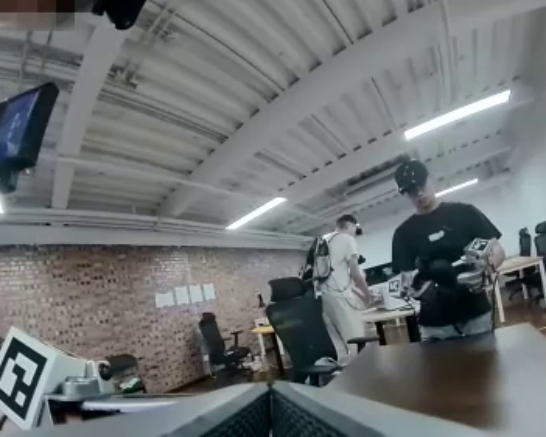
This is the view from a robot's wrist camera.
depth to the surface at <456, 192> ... 4.28 metres
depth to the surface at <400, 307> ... 1.90 metres
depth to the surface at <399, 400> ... 0.48 metres
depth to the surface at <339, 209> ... 4.90 metres
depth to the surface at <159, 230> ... 3.72 metres
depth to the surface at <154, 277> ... 3.42 metres
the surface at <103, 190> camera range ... 2.89 metres
